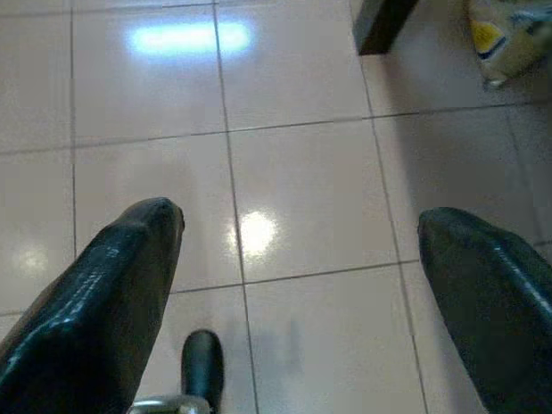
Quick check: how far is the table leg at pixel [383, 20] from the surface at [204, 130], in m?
0.390
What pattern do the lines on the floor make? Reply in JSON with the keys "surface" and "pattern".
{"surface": "floor", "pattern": "grid of square tiles"}
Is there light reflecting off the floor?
Yes, bright reflections show on the floor.
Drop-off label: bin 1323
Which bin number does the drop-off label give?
Bin 1323
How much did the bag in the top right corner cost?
Can't tell from the photo.
